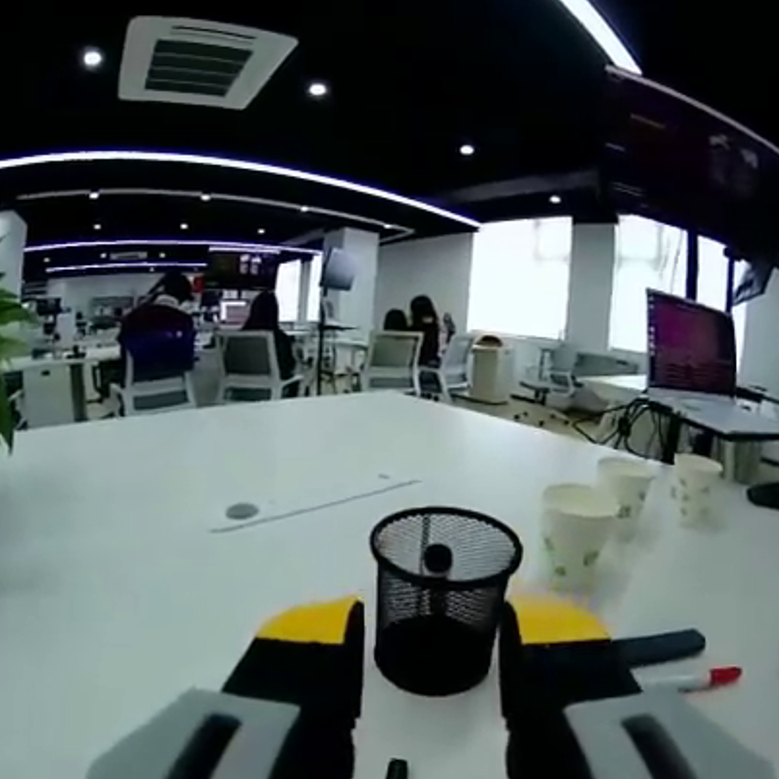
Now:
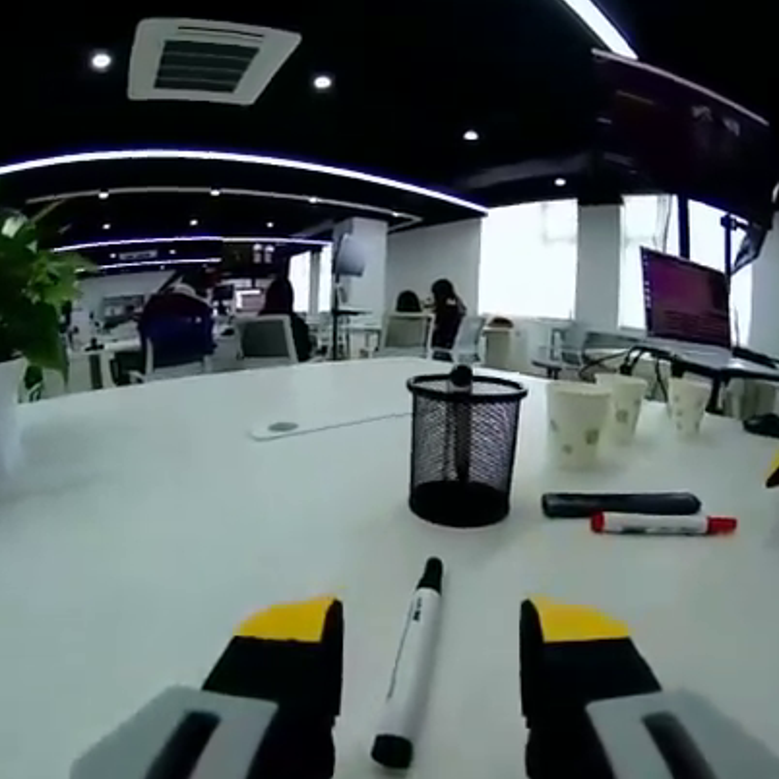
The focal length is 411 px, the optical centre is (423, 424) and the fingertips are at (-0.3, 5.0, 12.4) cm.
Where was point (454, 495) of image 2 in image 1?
[427, 641]
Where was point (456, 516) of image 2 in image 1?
[427, 682]
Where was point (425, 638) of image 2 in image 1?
out of view
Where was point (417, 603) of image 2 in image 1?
out of view
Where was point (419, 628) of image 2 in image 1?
out of view
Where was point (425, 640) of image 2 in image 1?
out of view
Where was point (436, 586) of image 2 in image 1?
out of view
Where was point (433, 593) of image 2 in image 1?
out of view
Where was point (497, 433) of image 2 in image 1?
[478, 612]
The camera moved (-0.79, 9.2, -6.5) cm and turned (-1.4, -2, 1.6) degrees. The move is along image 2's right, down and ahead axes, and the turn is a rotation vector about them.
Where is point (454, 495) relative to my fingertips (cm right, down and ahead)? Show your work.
Match in image 1: (427, 641)
Lens distortion: too large to triangulate
Depth by eye ≈ 28.7 cm
Right of the camera = (x − centre x) × depth ÷ focal length = (454 − 423) × 28.7 ÷ 411 = 2.2 cm
Down from the camera = (y − centre y) × depth ÷ focal length = (495 − 424) × 28.7 ÷ 411 = 5.0 cm
From the fingertips = (right, down, depth) − fingertips = (2.2, 5.0, 28.7) − (-0.3, 5.0, 12.4) = (2.5, 0.0, 16.3) cm
If I closed now, would that point be between the fingertips? no
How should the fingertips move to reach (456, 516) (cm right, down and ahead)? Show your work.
Match in image 1: (427, 682)
Lens distortion: too large to triangulate
Depth by eye ≈ 28.9 cm
Right of the camera ≈ 2.4 cm
Down from the camera ≈ 6.6 cm
From the fingertips = (right, down, depth) − fingertips = (2.4, 6.6, 28.9) − (-0.3, 5.0, 12.4) = (2.7, 1.6, 16.5) cm
If I closed now, would that point be between the fingertips? no
